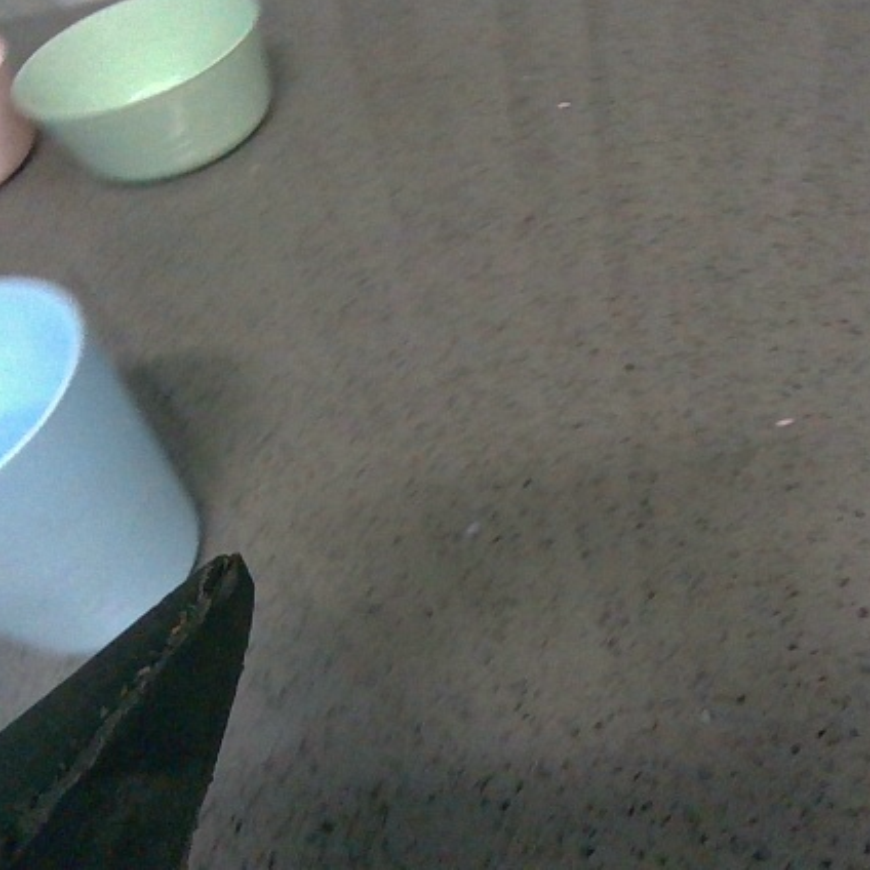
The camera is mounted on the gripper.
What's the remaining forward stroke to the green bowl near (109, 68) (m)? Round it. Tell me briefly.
Roughly 0.37 metres.
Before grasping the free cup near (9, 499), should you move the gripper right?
no
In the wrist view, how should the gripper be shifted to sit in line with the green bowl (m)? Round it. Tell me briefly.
Slide 0.21 metres left and 0.00 metres up.
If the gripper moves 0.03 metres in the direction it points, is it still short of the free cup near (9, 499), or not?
yes
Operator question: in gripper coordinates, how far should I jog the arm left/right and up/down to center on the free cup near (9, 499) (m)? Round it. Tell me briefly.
Move 0.11 metres left and 0.03 metres down.
